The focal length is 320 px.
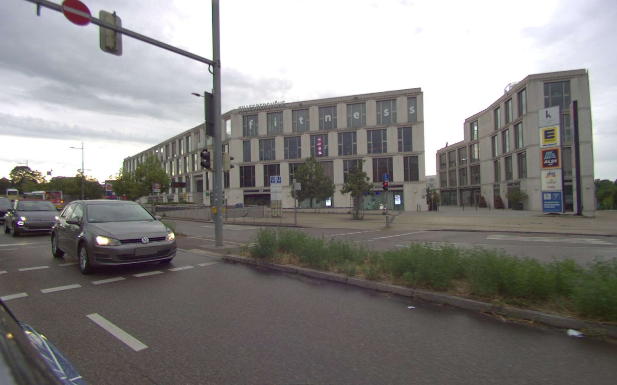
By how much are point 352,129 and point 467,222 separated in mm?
25828

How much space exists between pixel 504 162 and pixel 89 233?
5368 centimetres

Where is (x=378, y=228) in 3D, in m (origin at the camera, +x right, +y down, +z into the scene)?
(4.49, 2.15, 19.26)

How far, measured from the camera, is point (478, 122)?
185 feet

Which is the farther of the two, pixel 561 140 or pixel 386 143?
pixel 386 143

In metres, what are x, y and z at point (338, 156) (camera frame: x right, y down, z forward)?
(5.12, -5.04, 46.94)

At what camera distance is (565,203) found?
92.5 feet

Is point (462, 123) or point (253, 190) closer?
point (253, 190)

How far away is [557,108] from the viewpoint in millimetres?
28565

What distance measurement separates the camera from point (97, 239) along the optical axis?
6449 millimetres

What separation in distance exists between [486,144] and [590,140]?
16733 millimetres

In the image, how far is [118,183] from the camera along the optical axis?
40345 mm

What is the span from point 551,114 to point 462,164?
35298mm

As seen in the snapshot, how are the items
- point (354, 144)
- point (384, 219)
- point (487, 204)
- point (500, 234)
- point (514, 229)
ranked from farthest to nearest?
point (487, 204) > point (354, 144) > point (384, 219) > point (514, 229) > point (500, 234)

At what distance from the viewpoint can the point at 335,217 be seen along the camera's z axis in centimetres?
2995

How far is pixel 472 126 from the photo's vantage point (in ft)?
194

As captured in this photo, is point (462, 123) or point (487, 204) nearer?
point (487, 204)

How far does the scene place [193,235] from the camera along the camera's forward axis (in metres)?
14.5

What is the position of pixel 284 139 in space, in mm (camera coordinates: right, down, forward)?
(-2999, -7759, 49501)

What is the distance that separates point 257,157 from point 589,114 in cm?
4304

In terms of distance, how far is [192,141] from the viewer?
208 ft

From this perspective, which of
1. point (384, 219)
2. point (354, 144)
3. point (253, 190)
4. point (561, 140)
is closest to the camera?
point (384, 219)

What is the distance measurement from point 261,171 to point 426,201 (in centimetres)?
2455
